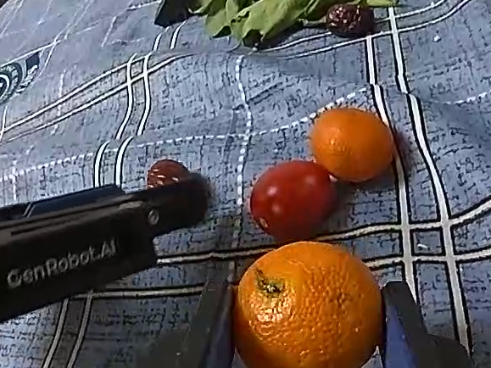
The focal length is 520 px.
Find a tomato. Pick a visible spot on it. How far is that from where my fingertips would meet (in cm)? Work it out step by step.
Where the fingertips would meet: at (306, 301), depth ≈ 12.9 cm
Tomato: at (293, 199), depth ≈ 18.7 cm
Forward = object depth − fingertip depth = 18.7 − 12.9 = 5.8 cm
Right of the fingertips ≈ -0.4 cm
Down from the fingertips ≈ -2.2 cm
Total distance = √(forward² + right² + down²) = √(5.8² + (-0.4)² + (-2.2)²) = 6.2 cm
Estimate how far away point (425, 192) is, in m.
0.194
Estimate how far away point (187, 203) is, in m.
0.197
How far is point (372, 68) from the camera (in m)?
0.259
